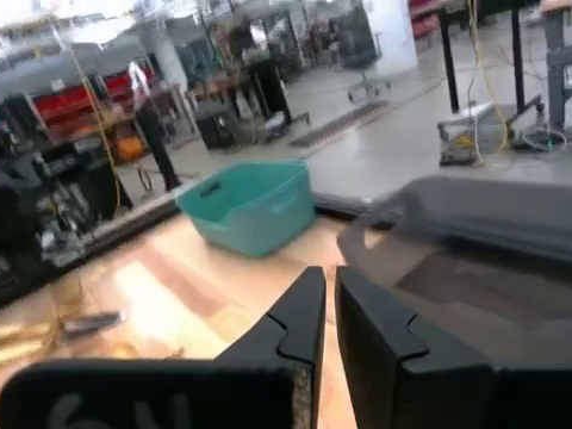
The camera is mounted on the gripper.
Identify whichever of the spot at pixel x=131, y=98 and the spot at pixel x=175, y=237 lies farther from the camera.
the spot at pixel x=131, y=98
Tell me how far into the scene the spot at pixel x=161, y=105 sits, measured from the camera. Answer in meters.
4.79 metres
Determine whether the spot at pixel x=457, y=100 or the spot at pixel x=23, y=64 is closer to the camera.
the spot at pixel x=457, y=100
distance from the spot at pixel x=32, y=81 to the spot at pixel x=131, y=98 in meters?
1.05 metres
